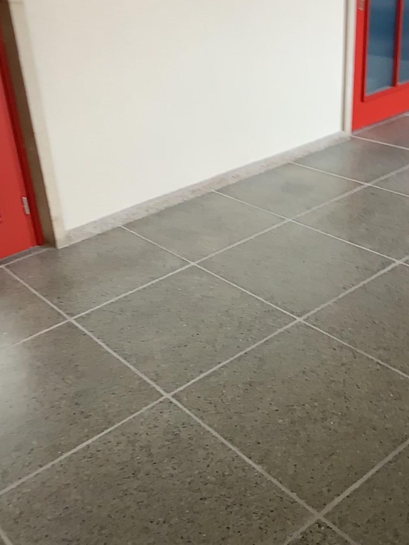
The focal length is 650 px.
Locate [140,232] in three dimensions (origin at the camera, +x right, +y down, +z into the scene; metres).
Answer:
(-0.34, -0.22, 3.49)

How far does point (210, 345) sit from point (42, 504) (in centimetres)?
89

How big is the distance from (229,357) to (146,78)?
171 centimetres

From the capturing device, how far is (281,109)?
4.16m

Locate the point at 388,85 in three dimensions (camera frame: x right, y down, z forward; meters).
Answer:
(1.38, -1.41, 4.82)

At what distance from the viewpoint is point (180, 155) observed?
377 cm

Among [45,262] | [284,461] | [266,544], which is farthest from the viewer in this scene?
[45,262]

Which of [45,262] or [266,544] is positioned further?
[45,262]

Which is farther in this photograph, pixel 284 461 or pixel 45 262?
pixel 45 262

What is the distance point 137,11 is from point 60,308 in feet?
5.14

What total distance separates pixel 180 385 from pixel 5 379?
656mm

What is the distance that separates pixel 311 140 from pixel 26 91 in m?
2.11

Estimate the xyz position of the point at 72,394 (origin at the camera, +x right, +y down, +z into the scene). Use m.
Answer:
(-0.47, 0.43, 2.34)

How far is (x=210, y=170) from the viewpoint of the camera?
3959 mm

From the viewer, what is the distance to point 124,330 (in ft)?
8.78

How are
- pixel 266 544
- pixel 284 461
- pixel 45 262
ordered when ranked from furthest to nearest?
pixel 45 262 > pixel 284 461 > pixel 266 544

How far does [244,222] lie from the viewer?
3.50 meters

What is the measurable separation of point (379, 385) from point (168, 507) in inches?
33.9

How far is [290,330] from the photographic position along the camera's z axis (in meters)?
2.61

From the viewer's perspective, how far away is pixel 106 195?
352cm

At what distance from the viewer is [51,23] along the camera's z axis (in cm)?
298

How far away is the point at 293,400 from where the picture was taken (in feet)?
7.36
